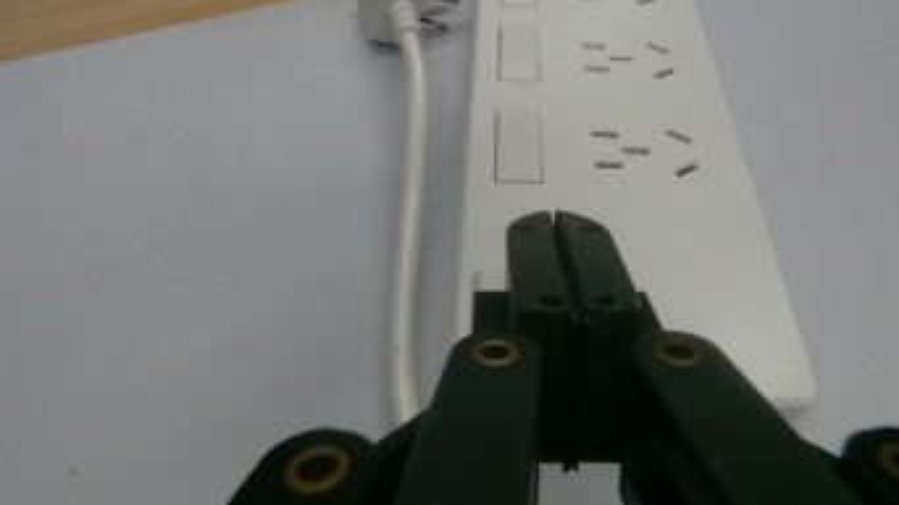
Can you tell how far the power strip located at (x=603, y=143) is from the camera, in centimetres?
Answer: 17.4 cm
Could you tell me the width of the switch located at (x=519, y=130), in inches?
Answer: 0.6 in
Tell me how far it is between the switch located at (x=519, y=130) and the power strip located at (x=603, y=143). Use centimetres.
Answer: 2.6 cm
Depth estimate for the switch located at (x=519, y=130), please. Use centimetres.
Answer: 17.6 cm
